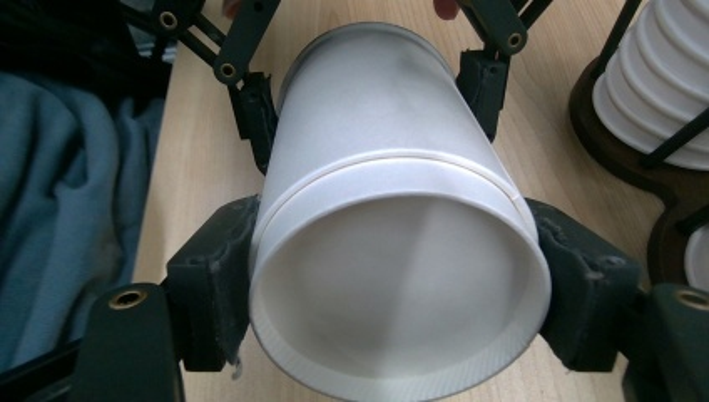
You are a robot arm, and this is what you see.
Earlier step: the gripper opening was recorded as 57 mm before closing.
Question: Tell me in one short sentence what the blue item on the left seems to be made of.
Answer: It seems to be made of soft fabric.

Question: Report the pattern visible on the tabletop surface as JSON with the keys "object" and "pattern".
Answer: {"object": "tabletop", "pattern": "wood grain"}

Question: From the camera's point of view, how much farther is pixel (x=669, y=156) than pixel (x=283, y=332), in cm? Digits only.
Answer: 10.4

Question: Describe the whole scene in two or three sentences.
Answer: A white, cup-shaped object is held on both sides by dark gripper jaws above a light wooden-looking table. On the right, a stack of white ridged items sits in a dark holder with a brown base. Blue fabric is visible on the left.

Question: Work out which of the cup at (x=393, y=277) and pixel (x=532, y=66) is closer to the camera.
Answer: cup at (x=393, y=277)

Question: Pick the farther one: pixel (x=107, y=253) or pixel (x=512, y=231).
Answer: pixel (x=107, y=253)

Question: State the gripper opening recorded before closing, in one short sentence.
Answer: The gripper opening was recorded as 57 mm.

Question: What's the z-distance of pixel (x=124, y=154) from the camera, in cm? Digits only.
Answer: 23.1

